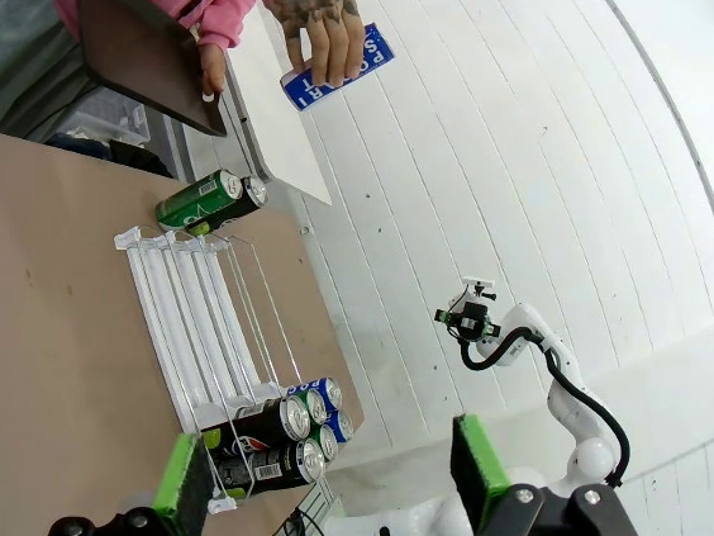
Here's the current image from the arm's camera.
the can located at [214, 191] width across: 5 cm
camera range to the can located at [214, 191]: 61 cm
